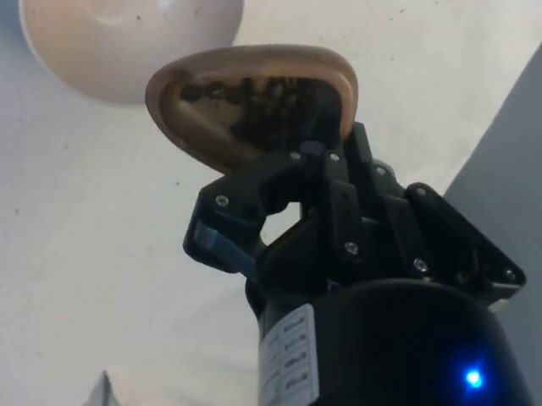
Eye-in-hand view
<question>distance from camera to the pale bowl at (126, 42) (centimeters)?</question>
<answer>33.1cm</answer>
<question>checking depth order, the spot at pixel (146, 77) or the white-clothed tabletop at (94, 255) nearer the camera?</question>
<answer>The spot at pixel (146, 77)</answer>
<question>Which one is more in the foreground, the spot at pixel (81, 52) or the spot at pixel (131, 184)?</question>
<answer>The spot at pixel (81, 52)</answer>
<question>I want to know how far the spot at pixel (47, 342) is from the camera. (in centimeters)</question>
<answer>53.9cm</answer>
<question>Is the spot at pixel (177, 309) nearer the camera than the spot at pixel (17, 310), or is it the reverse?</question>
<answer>The spot at pixel (17, 310)</answer>
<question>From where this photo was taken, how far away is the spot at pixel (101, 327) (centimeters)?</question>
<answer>56.2cm</answer>
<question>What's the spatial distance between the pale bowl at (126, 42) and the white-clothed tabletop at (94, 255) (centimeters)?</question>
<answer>21.7cm</answer>
